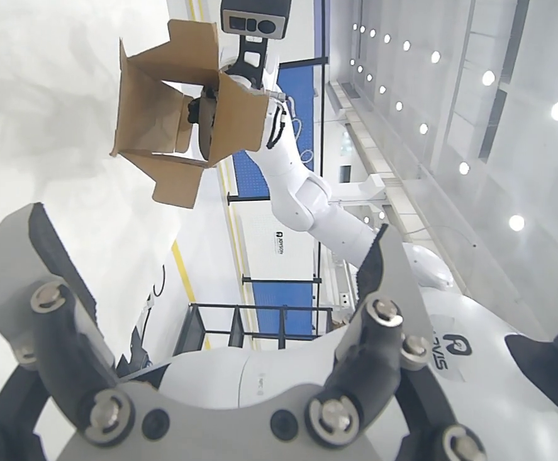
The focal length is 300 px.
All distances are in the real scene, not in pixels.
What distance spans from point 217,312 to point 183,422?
287.0cm

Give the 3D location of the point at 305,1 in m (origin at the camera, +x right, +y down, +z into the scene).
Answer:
(0.244, -1.952, 2.486)

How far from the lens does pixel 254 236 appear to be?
4.015 metres

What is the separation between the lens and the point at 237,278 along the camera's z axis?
414.5 centimetres

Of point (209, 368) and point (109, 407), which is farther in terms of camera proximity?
point (209, 368)

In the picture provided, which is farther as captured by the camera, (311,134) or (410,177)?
(410,177)

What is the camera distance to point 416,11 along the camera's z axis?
501.7cm

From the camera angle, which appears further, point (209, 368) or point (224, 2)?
point (209, 368)

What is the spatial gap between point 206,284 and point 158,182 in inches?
106.63

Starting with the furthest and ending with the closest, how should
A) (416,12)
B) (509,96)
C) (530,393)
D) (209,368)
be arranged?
1. (416,12)
2. (509,96)
3. (209,368)
4. (530,393)

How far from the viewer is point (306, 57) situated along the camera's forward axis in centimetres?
275.2

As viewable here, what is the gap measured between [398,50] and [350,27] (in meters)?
1.157

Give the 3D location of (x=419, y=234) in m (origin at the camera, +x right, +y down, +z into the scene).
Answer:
(2.323, 0.060, 5.468)

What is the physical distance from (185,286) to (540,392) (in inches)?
85.02

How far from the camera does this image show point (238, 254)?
4103 mm

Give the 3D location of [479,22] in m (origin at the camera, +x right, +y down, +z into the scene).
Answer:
(2.534, -2.610, 3.905)

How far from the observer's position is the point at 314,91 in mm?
2916

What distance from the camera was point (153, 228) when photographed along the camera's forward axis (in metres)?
0.544

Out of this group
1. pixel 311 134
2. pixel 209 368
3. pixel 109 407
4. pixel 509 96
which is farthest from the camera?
pixel 509 96

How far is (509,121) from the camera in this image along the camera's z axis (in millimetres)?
3776

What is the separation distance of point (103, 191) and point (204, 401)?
0.405m

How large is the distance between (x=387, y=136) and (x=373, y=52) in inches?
70.45

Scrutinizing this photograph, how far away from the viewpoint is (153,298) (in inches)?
69.35
